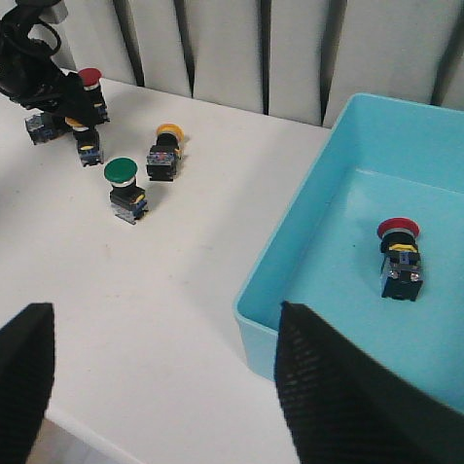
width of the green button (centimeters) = 3.7
